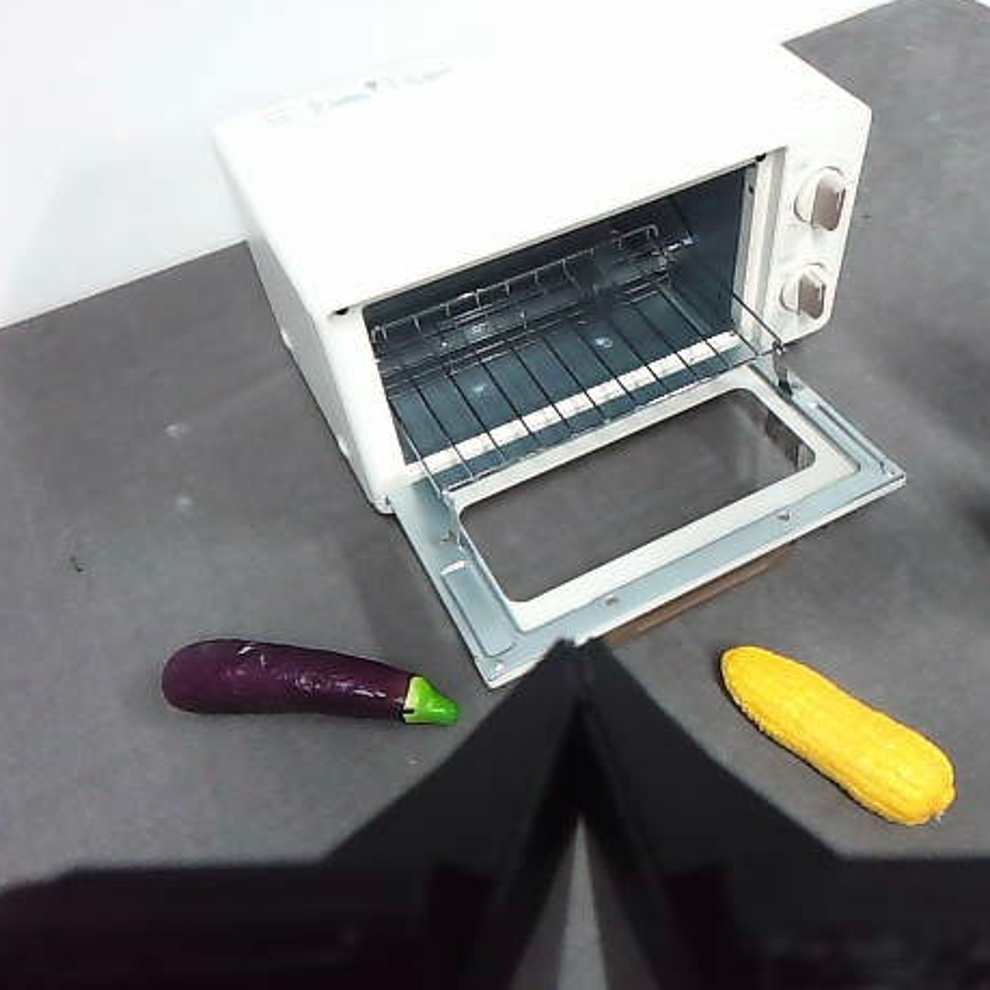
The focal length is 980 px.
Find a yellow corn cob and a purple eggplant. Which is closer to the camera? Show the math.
Yellow corn cob: pixel (874, 758), depth ≈ 50.3 cm
Purple eggplant: pixel (227, 676), depth ≈ 55.5 cm
Compare the depths: 50.3 < 55.5
Answer: yellow corn cob
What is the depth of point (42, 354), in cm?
79.1
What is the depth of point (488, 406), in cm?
67.7
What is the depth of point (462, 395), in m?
0.663
